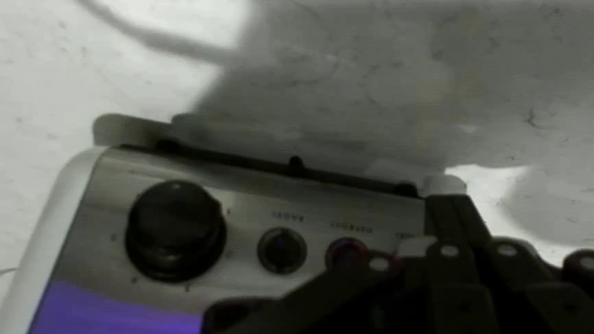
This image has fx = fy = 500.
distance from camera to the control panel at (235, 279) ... 16 centimetres
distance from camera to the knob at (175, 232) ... 16 centimetres
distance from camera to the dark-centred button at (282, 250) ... 17 centimetres
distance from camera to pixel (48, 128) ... 22 centimetres
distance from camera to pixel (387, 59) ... 16 centimetres
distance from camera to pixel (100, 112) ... 21 centimetres
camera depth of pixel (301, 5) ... 15 centimetres
